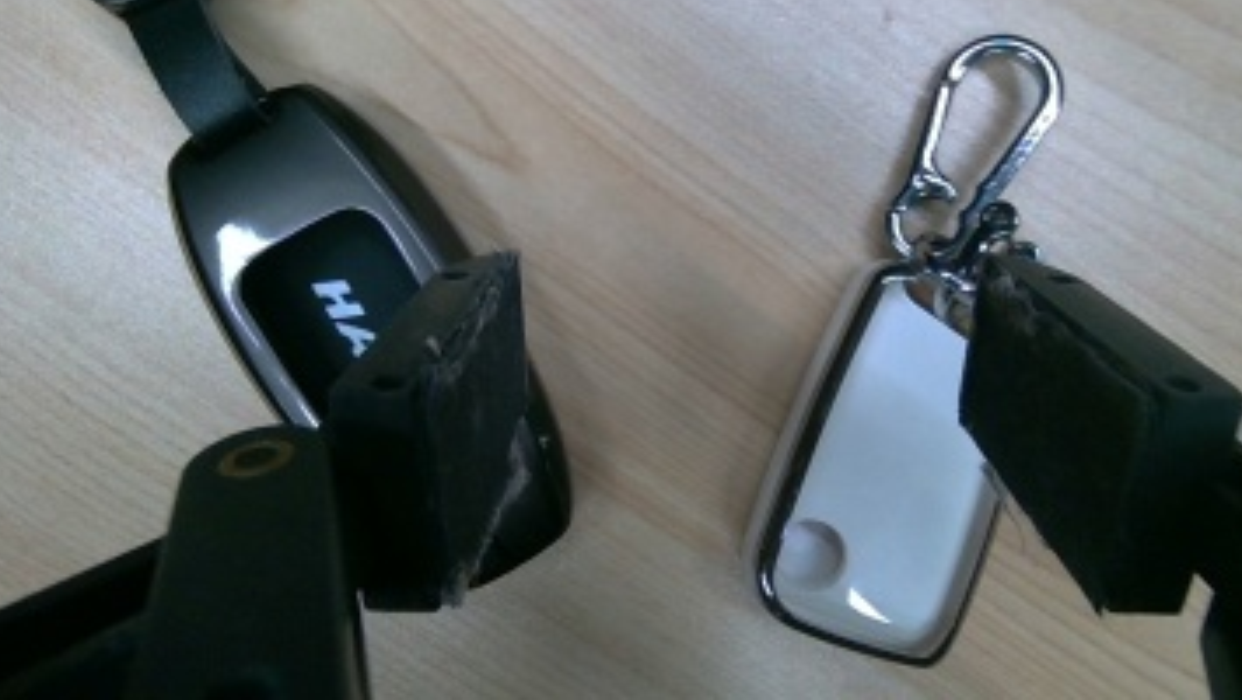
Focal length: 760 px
Q1. If you scatter-plot the objects' pixel coordinates on matplotlib's default y-up axes without inverting them, which of the key fob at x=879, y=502 or the silver carabiner is plotted lower?
A. the key fob B. the silver carabiner
A1. B

Q2. Mirror this picture across its vertical midline: is the key fob now right or left of centre?
A. left B. right
A2. A

Q3. To tow the silver carabiner closer to the centre of the photo, which side of it should the rope be tied to, right or left?
A. right B. left
A3. B

